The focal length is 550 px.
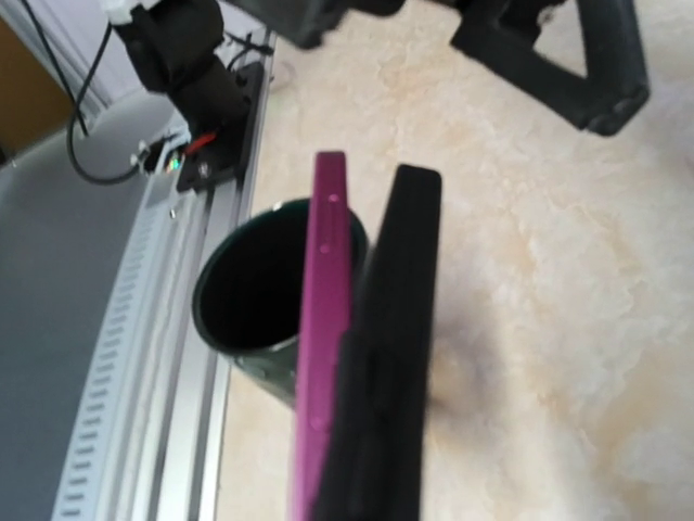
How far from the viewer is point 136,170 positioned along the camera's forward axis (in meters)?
0.56

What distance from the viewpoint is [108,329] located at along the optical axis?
16.11 inches

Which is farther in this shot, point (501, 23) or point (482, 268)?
point (482, 268)

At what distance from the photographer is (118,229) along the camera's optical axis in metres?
0.50

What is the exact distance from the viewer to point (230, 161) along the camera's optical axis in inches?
18.66

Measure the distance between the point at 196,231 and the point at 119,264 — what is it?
0.265 ft

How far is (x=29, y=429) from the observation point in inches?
14.81

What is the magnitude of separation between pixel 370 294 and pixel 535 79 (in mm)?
83

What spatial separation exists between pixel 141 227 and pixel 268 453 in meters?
0.28

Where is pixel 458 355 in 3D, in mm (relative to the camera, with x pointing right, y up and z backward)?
(59, -48, -276)

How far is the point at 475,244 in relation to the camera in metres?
0.32

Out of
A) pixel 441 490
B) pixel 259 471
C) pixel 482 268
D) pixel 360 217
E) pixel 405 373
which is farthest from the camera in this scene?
pixel 360 217

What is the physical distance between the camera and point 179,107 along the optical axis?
0.50 metres

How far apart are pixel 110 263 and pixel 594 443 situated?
0.41m

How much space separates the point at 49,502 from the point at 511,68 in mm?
366

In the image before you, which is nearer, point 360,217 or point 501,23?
point 501,23

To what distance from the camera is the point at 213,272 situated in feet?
0.88

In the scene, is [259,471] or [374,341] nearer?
[374,341]

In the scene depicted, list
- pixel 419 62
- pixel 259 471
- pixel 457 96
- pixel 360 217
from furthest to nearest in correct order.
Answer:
pixel 419 62, pixel 457 96, pixel 360 217, pixel 259 471

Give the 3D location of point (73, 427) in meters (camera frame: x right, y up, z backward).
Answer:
(-0.189, -0.117, -0.357)

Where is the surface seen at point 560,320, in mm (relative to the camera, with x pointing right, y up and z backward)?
(108, -30, -263)

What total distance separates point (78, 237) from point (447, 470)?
1.460 ft

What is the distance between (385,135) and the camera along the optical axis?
1.384ft
